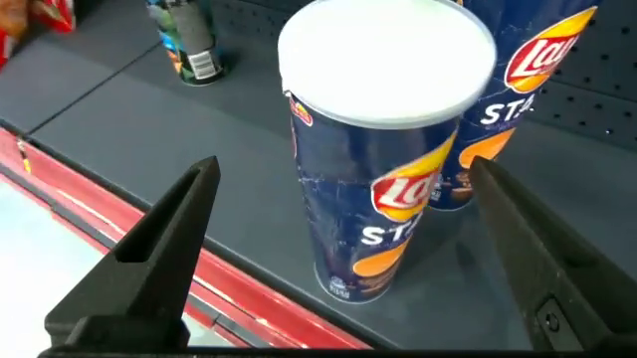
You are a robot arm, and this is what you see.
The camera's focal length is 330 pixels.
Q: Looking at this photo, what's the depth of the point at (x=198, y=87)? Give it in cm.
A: Roughly 42.4 cm from the viewpoint.
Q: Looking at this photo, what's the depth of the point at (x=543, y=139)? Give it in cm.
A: Roughly 34.5 cm from the viewpoint.
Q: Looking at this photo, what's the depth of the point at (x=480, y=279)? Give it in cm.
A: Roughly 25.5 cm from the viewpoint.
